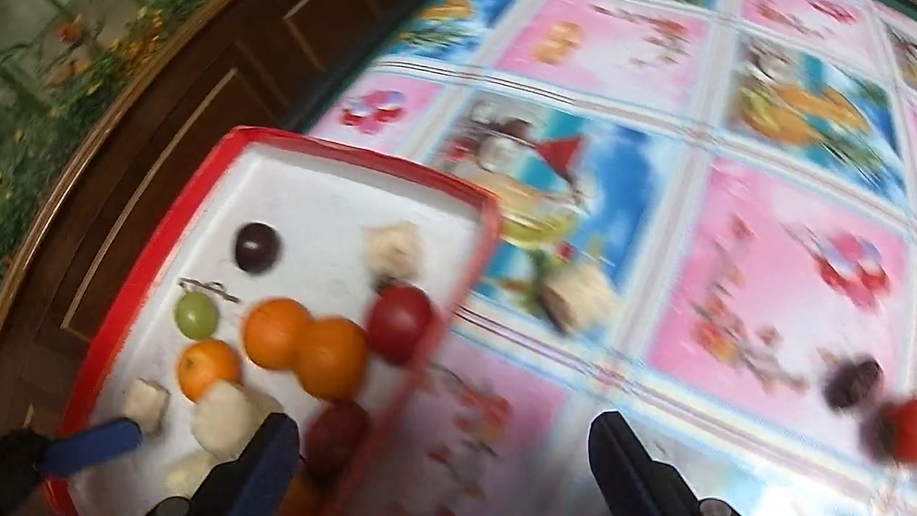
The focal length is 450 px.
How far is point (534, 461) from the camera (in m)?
0.161
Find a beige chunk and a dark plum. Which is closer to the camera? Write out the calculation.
Beige chunk: pixel (581, 293), depth: about 16.1 cm
Dark plum: pixel (258, 248), depth: about 22.0 cm
Compare the depths: 16.1 < 22.0
Closer to the camera: beige chunk
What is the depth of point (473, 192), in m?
0.190
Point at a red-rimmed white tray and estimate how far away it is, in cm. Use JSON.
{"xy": [331, 152], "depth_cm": 22.8}
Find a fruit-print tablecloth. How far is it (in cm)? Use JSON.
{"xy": [774, 261], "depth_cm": 15.8}
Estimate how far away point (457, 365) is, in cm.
18.9
